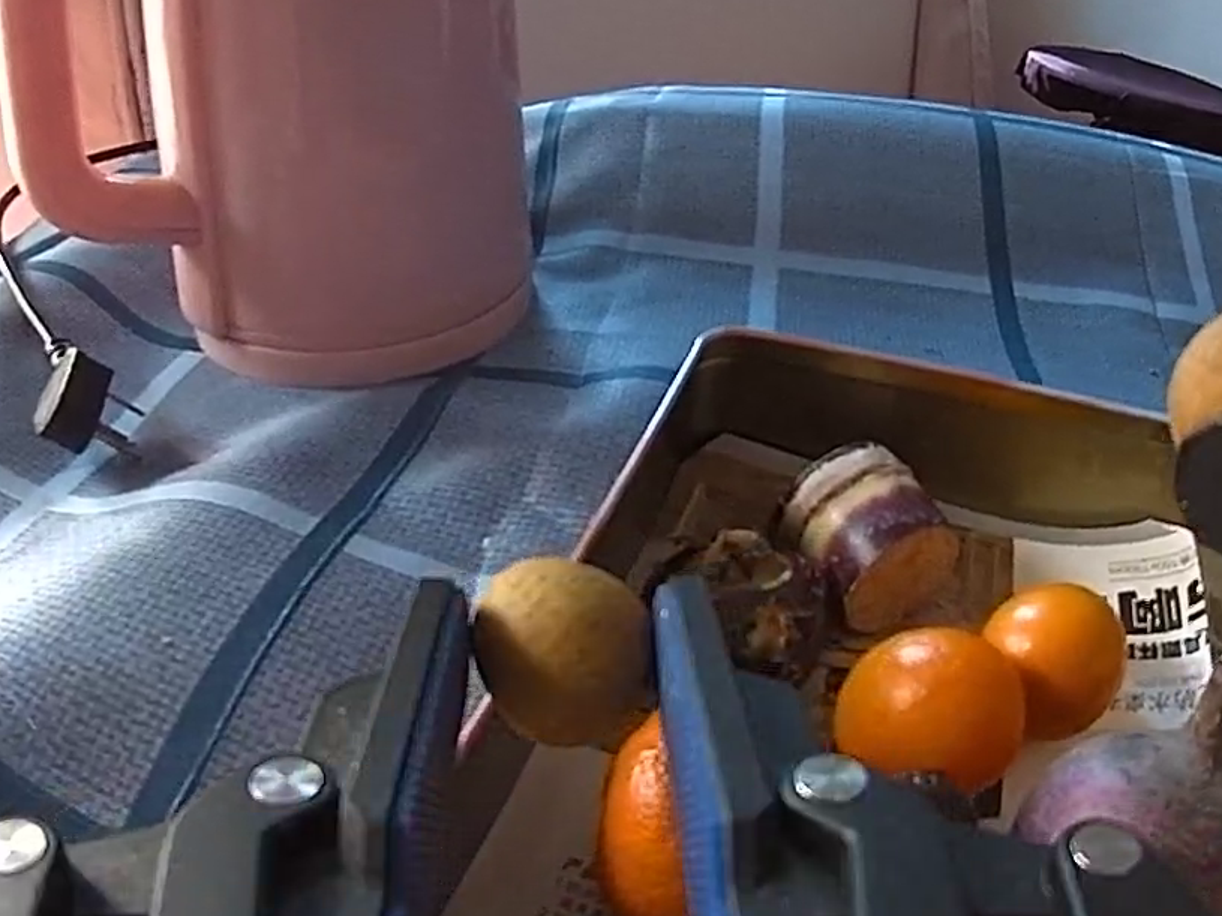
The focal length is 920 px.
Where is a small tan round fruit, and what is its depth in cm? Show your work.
Location: (558, 670)
Opposite edges: (557, 746), (569, 559)
Size in pixels = sqrt((569 - 557)^2 + (746 - 559)^2) = 187 px
Physical size: about 2.5 cm
Depth = focal length * physical size / size in pixels = 920 * 2.5 / 187 = 12.3 cm
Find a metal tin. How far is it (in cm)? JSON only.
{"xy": [903, 381], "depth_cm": 23.5}
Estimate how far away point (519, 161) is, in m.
0.342
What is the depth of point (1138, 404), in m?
0.298
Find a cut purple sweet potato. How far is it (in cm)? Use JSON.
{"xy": [873, 535], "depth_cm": 19.5}
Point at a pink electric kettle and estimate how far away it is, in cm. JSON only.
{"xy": [303, 41], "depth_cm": 26.1}
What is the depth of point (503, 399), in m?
0.301
